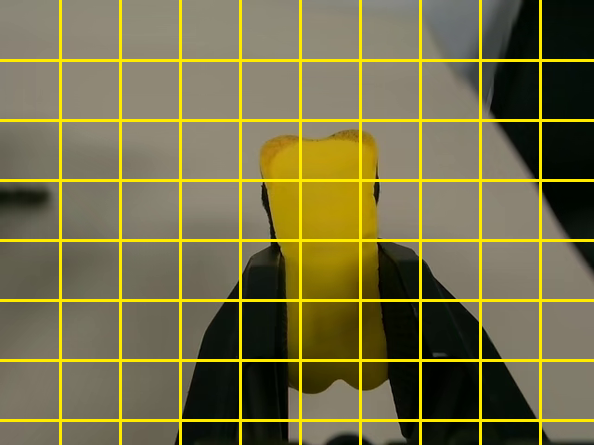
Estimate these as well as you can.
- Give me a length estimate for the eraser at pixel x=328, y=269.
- I'd say 60 millimeters.
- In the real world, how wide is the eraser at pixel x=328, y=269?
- Somewhere near 22 millimeters.
